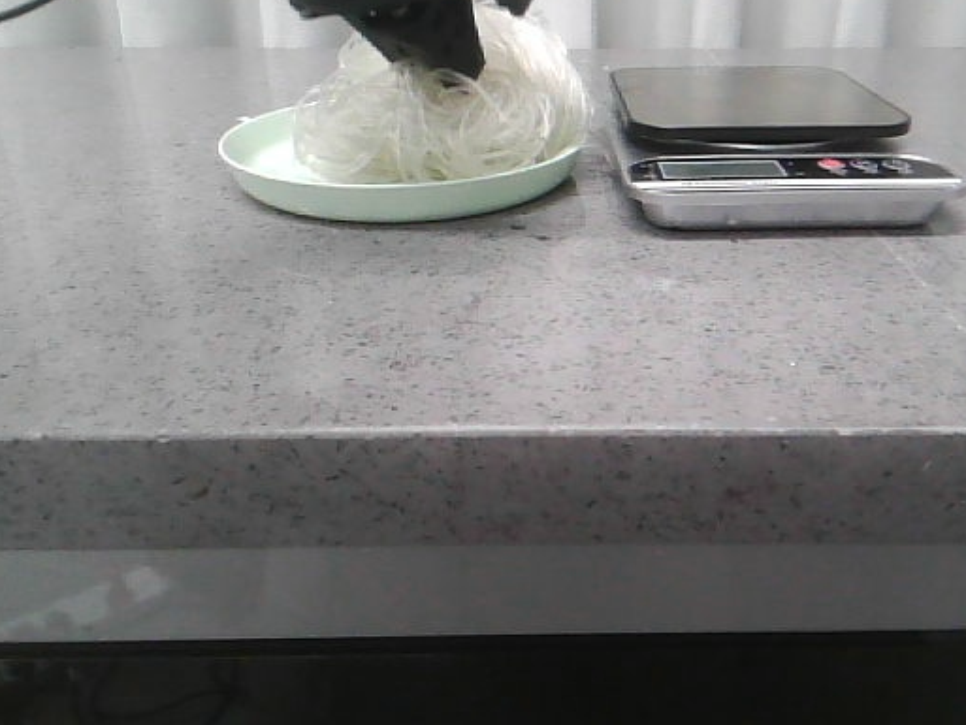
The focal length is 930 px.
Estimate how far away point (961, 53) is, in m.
0.891
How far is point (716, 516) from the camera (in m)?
0.270
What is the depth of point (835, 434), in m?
0.261
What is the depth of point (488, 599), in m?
0.304
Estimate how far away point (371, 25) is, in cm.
36.4
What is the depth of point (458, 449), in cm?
26.1
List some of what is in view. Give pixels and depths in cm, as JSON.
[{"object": "silver black kitchen scale", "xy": [765, 147], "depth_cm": 43.3}]
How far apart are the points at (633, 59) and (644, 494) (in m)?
0.722
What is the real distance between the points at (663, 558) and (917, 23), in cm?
77.4
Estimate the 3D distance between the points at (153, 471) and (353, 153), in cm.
20.9
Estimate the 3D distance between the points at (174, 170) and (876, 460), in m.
0.797
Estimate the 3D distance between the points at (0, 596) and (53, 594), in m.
0.017
